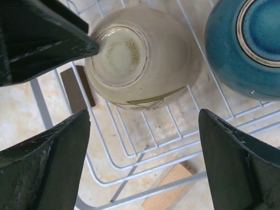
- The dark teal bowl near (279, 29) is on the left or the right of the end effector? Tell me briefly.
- For the dark teal bowl near (279, 29), it's right.
